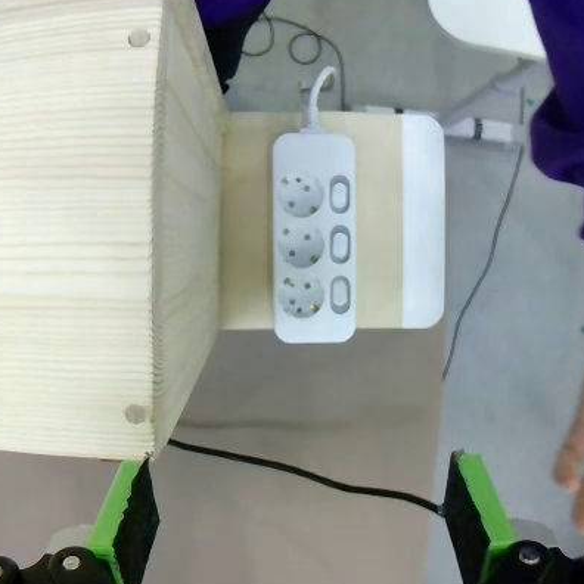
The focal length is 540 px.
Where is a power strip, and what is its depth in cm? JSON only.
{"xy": [313, 160], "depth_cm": 42.6}
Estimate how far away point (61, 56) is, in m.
0.173
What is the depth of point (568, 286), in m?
1.473
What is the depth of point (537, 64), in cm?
76.8
